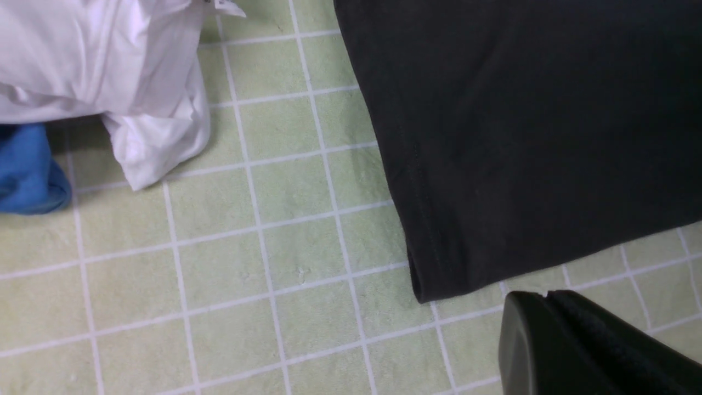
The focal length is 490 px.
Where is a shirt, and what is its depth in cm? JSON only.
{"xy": [526, 137], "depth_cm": 32.6}
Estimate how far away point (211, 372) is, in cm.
27.3
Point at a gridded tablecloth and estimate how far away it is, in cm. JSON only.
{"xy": [246, 247], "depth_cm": 29.0}
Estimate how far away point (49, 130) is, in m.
0.279
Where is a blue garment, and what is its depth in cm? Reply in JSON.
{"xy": [27, 170], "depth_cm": 23.6}
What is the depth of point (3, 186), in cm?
23.5
